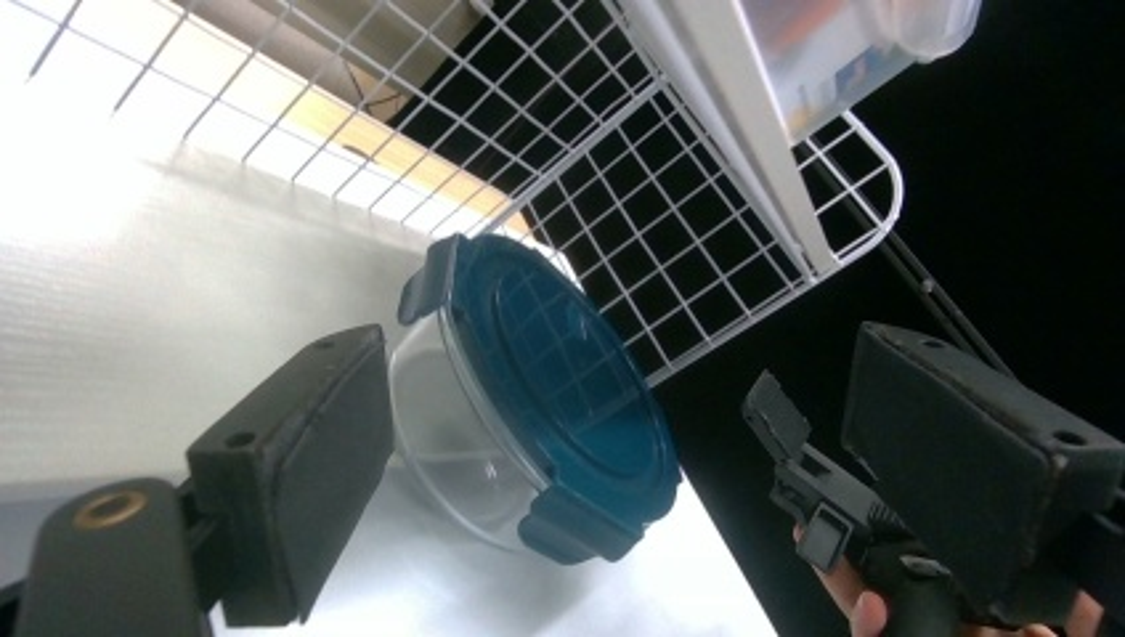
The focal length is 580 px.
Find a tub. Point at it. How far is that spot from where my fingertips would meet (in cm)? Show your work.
Where the fingertips would meet: pixel (611, 357), depth ~ 11.4 cm
Tub: pixel (529, 396), depth ~ 21.1 cm
Ahead = object depth - fingertip depth = 21.1 - 11.4 = 9.7 cm
Right of the fingertips ~ -2.2 cm
Down from the fingertips ~ 2.1 cm
Distance = sqrt(ahead**2 + right**2 + down**2) = sqrt(9.7**2 + (-2.2)**2 + 2.1**2) = 10.2 cm
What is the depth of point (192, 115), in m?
0.25
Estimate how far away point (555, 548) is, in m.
0.20
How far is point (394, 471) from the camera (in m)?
0.25
